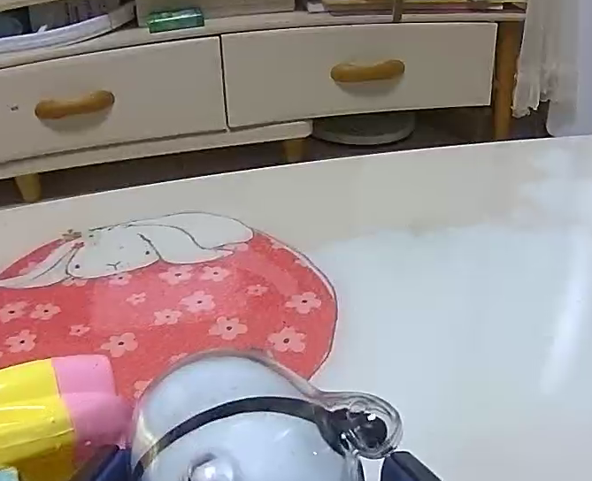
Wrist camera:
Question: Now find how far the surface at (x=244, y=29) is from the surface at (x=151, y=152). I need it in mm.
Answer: 274

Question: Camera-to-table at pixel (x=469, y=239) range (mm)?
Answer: 272

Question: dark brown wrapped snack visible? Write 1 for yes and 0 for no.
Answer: 0

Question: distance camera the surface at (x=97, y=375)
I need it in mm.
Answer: 167

